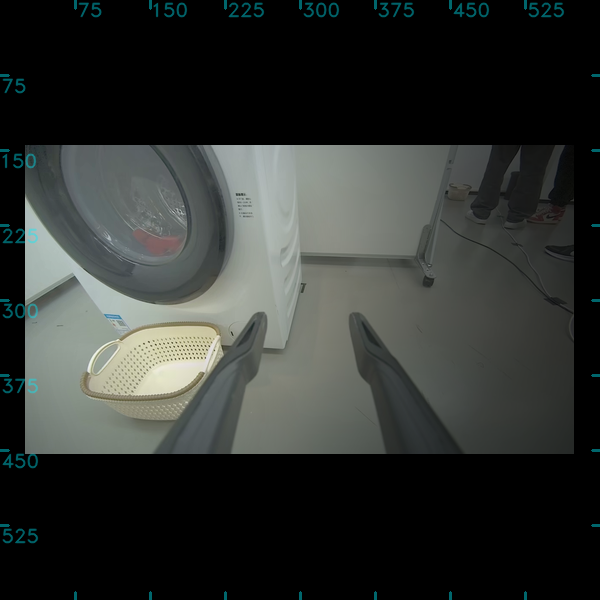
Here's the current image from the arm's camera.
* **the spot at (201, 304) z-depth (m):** 0.573
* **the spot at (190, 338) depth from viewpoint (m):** 0.614
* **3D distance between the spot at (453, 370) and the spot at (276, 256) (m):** 0.572
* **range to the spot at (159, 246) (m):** 0.537
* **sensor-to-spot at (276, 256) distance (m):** 0.508
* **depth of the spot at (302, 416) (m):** 0.503
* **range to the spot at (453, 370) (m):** 0.573
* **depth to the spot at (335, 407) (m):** 0.518
